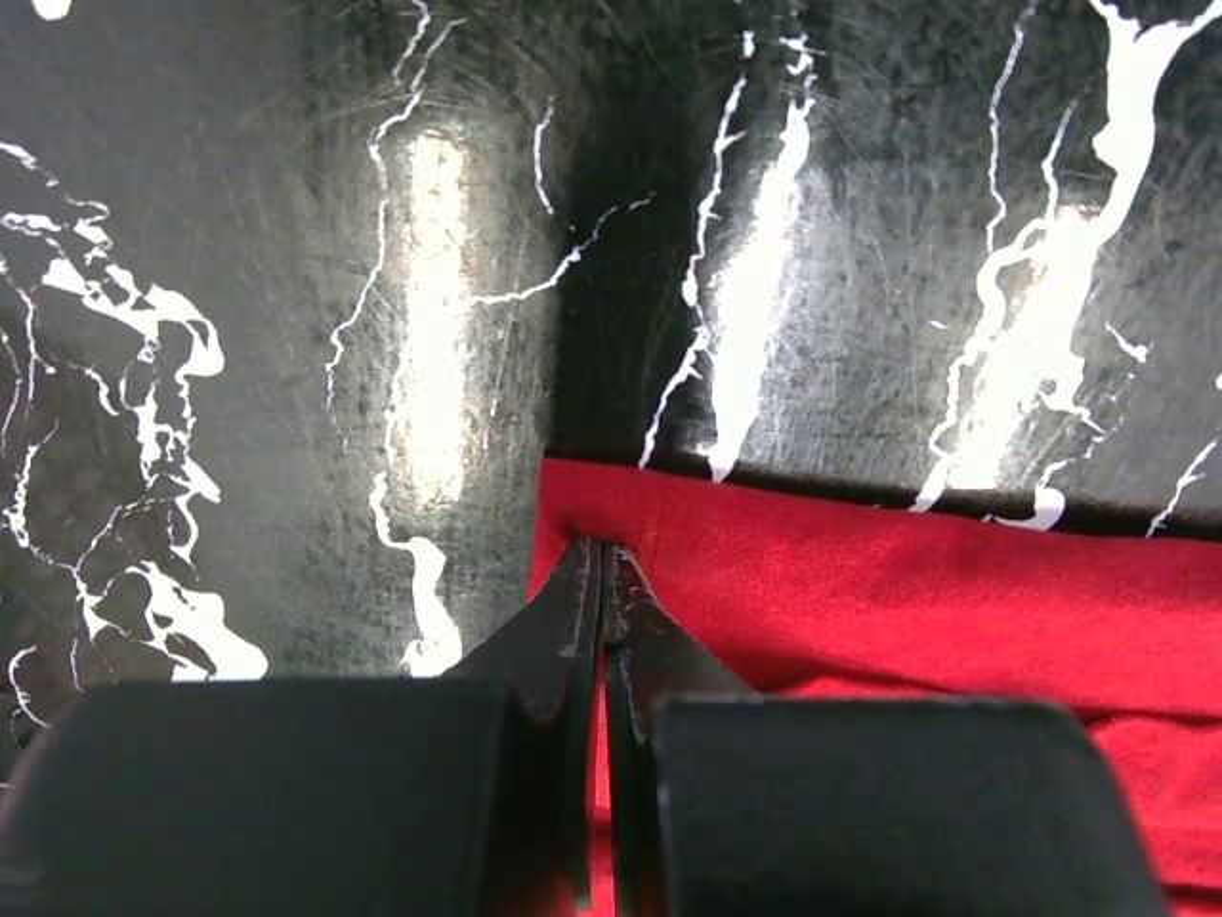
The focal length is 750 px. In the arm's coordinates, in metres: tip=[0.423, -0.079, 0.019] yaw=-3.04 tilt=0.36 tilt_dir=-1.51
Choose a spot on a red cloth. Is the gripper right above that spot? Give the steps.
Red cloth: pixel (816, 597)
Going straight down, the gripper lands at: (604, 542)
Gap right in the picture ≈ 0.043 m
Gap up in the picture ≈ -0.008 m
Picture right, in the arm's axes = (cos(yaw), sin(yaw)) = (cos(-3.04), sin(-3.04)) = (-0.995, -0.101)
Picture up, in the arm's axes = (-sin(yaw), cos(yaw)) = (0.101, -0.995)
Move = gap right · picture right + gap up · picture up = 0.043 · (-0.995, -0.101) + (-0.008) · (0.101, -0.995) = (-0.044, 0.004) m
Goal = tip + move = (0.423, -0.079) + (-0.044, 0.004) = (0.379, -0.075) m
Length of the move = √((-0.044)² + 0.004²) = 0.044 m
Lined up (within 0.02 m)? 0.044 ≥ 0.02, so no
